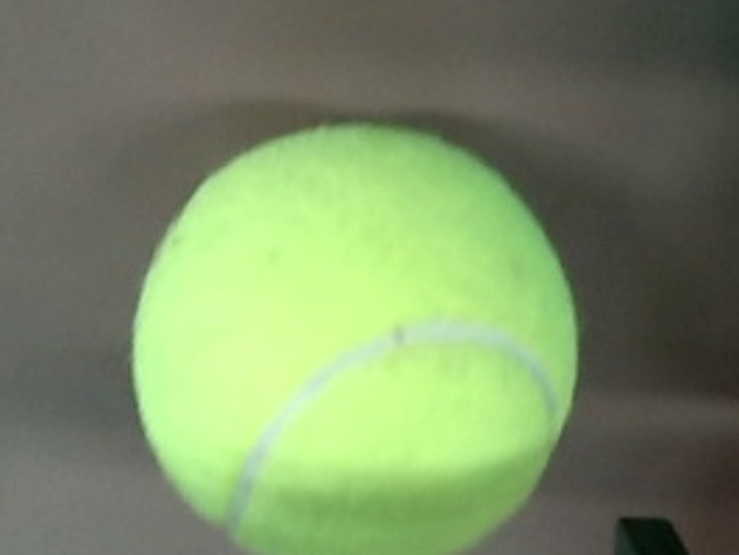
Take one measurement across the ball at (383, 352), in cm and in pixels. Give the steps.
True span ≈ 6.5 cm
Edges: (131, 352), (576, 352)
Span in the image = 576 - 131 = 445 px
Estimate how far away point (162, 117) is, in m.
0.18
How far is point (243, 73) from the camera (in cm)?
18.0
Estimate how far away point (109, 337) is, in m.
0.20
